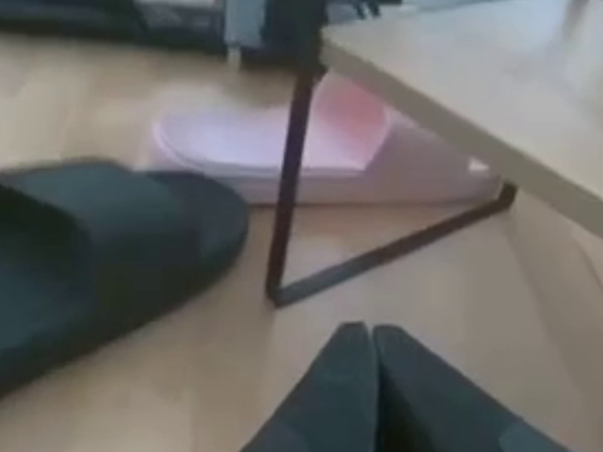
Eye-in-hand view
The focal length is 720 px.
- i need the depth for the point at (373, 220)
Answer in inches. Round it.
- Looks like 18 in.
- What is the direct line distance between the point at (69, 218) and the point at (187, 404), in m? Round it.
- It's about 0.09 m.
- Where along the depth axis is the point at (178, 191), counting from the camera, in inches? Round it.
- Close to 15 in.
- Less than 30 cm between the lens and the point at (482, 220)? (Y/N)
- N
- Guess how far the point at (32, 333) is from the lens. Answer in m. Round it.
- Close to 0.30 m.
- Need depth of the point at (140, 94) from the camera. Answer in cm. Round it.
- 54 cm, roughly.
